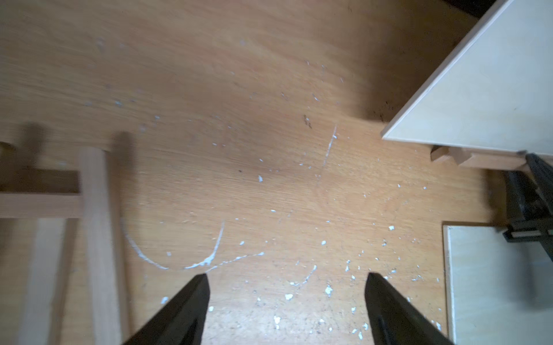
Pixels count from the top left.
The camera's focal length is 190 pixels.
Measure the gap from the fingertips to the pale board at [498, 273]. Answer in millimetres. No need to be exact. Leave out the unit.
Answer:
411
